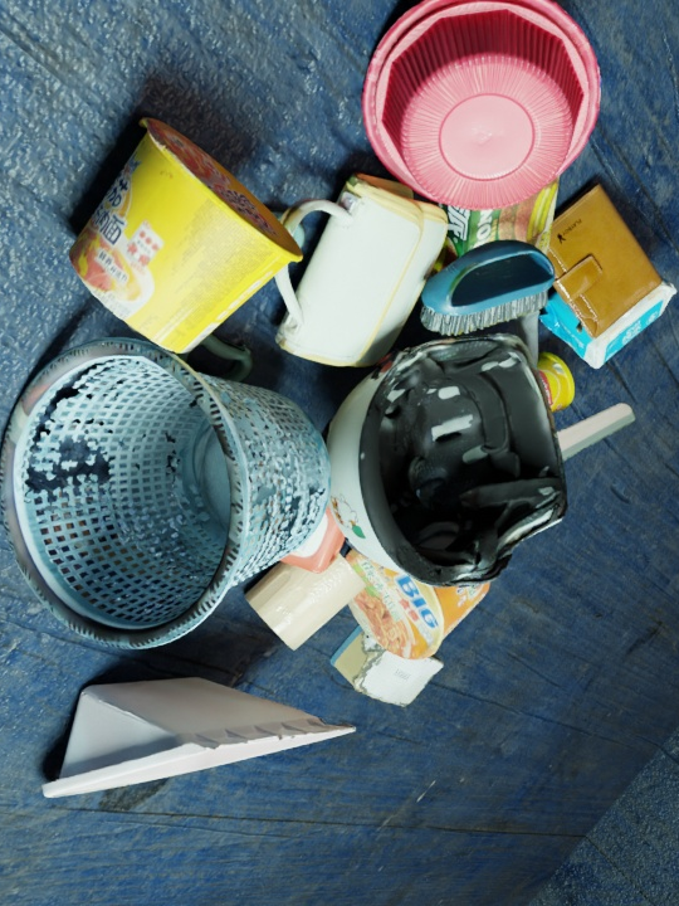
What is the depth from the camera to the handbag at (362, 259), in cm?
97.7
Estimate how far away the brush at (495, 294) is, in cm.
103.6
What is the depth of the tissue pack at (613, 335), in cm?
128.8
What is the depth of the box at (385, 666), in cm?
149.5
